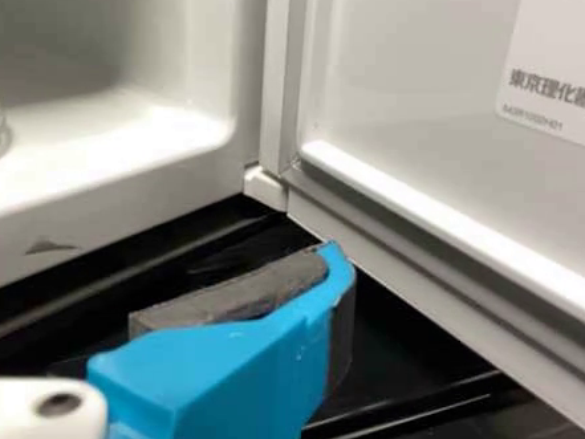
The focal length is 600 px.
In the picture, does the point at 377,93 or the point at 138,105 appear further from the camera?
the point at 138,105

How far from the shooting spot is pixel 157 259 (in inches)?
10.99

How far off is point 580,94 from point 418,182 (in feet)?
0.218

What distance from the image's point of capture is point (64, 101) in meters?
0.328

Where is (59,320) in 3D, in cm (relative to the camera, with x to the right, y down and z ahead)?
(-9.5, 4.1, 24.2)

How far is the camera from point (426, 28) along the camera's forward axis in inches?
7.60

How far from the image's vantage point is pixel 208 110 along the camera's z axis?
30.0cm

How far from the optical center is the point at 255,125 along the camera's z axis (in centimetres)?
30.0

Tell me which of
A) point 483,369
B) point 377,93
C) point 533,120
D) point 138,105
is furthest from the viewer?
point 138,105

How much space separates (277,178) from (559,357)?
0.516ft

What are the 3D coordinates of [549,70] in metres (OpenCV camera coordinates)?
(0.068, -0.040, 0.163)

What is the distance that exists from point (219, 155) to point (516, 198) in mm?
154

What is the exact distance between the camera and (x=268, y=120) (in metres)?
0.285

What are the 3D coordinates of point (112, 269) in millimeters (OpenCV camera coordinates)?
(-82, 23, 267)

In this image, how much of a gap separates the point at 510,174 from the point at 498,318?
4.9cm

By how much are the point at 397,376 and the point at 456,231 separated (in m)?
0.084

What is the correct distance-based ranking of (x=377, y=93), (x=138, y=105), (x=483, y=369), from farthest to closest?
(x=138, y=105), (x=483, y=369), (x=377, y=93)

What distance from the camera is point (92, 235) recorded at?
25.5cm

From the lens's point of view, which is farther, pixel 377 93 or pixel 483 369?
pixel 483 369

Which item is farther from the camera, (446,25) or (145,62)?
(145,62)

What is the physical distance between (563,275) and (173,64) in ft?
0.712

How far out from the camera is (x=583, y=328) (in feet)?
0.567

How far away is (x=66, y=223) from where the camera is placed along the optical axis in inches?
9.57
